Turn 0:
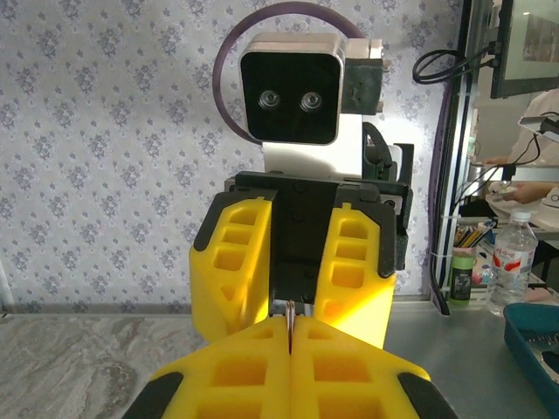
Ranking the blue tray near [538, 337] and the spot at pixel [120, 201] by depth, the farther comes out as the spot at pixel [120, 201].
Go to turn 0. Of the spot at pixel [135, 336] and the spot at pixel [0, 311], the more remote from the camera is the spot at pixel [0, 311].
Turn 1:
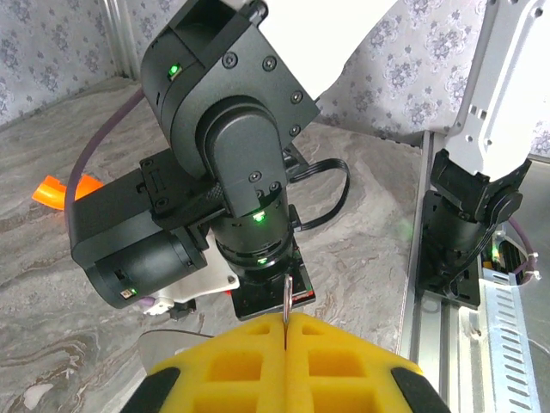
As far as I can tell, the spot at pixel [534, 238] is 470 mm from the camera.
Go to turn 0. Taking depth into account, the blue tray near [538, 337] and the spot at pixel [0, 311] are 1147 mm apart.
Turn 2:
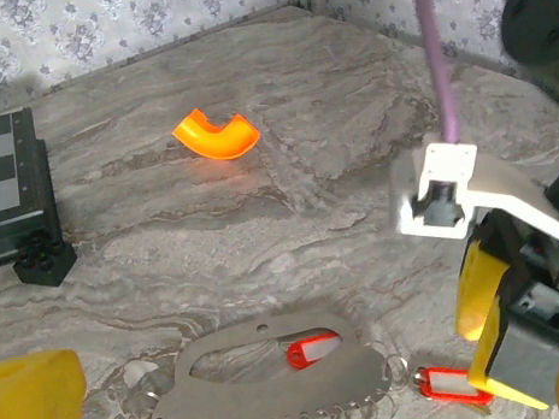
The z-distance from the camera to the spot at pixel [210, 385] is 312 mm.
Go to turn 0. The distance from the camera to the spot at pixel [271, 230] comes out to 152 mm.
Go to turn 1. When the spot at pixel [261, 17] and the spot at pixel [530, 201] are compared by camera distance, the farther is the spot at pixel [530, 201].
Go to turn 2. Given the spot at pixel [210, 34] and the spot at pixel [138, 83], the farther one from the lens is the spot at pixel [210, 34].
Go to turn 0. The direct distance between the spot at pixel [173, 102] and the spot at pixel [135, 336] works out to 469 mm.
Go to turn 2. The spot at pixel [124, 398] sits 309 mm from the camera.
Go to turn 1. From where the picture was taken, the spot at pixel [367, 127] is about 733 mm away.
